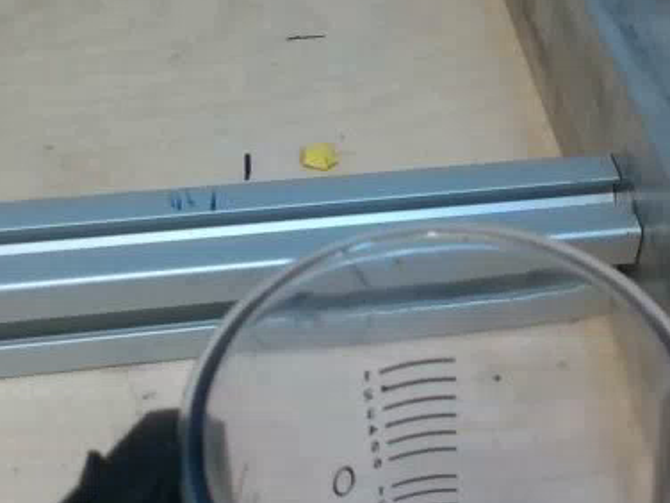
| the aluminium rail at (x=171, y=248) range from camera (mm) | 246 |
| estimated 3D distance, pixel (x=505, y=16) to pixel (x=107, y=36) (mm) | 133 |
| depth reading for pixel (x=667, y=494) (mm) | 104 |
| pixel (x=312, y=396) depth from viewpoint (mm) | 133 |
| distance from camera to pixel (x=107, y=36) (mm) | 361 |
| pixel (x=34, y=113) depth from viewpoint (mm) | 331 |
